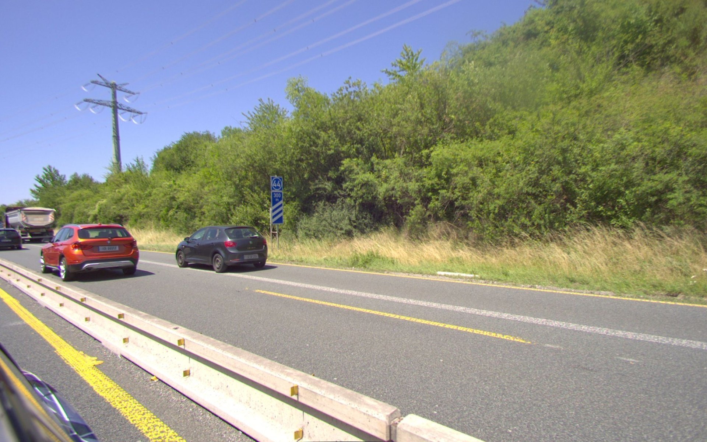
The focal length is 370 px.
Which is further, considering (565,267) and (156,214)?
(156,214)

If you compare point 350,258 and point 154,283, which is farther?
point 350,258

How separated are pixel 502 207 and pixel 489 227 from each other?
0.92 meters

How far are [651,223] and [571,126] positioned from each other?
11.0 feet

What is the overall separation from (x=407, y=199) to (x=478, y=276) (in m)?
5.87

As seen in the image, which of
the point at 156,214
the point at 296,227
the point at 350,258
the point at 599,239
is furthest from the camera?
the point at 156,214

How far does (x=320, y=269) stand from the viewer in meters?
11.9

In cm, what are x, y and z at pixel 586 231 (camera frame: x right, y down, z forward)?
(700, 35, 1080)

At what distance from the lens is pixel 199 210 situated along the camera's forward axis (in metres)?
27.2

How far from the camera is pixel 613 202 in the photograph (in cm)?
1052

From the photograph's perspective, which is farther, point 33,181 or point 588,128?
point 33,181

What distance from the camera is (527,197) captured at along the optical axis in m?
12.1

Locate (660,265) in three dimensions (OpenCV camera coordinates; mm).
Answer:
(7288, 1040, 8568)

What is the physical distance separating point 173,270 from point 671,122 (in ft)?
50.4

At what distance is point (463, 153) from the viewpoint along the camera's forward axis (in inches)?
525

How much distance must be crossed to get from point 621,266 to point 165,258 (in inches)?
447

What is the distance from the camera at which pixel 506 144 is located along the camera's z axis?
13395 mm

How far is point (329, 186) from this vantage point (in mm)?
17520

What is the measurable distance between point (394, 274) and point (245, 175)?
13740mm

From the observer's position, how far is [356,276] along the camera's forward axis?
10.2 meters

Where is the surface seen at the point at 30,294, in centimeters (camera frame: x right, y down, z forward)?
(-660, 150, 764)

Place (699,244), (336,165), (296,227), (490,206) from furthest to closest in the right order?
(296,227) > (336,165) > (490,206) > (699,244)

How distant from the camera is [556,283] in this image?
851 cm
